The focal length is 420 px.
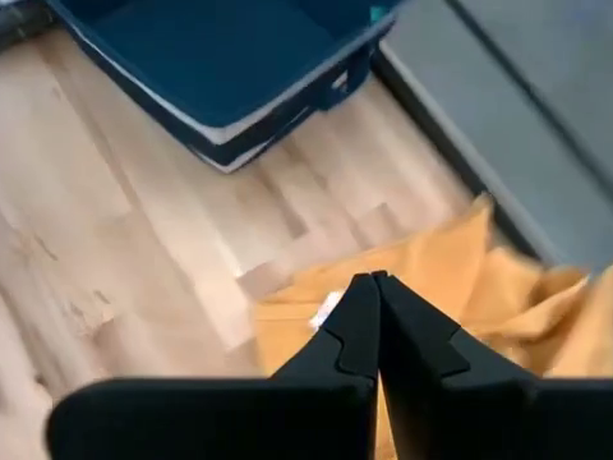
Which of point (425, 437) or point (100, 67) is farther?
point (100, 67)

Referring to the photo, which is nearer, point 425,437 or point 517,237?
point 425,437

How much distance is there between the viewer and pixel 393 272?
392mm

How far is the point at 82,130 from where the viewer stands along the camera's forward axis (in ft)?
1.35

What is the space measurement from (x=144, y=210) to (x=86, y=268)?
71 mm

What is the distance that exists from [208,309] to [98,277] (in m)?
0.10

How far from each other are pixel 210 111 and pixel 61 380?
278 millimetres

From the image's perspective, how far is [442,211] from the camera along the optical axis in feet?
1.49

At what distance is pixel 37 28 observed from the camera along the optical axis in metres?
0.44

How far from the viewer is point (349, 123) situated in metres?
0.47

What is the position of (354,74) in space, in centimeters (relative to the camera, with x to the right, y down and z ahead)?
(4.7, -14.9, 39.1)

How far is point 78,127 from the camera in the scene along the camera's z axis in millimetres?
413

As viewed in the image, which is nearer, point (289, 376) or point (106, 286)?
point (289, 376)

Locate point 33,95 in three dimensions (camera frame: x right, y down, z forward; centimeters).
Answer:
(-26.3, -13.0, 41.6)

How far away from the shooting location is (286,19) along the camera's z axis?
1.629 feet

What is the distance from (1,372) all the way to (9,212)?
134 millimetres

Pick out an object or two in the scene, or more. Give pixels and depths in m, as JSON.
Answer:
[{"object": "towel", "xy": [479, 300], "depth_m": 0.373}]

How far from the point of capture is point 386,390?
8.9cm
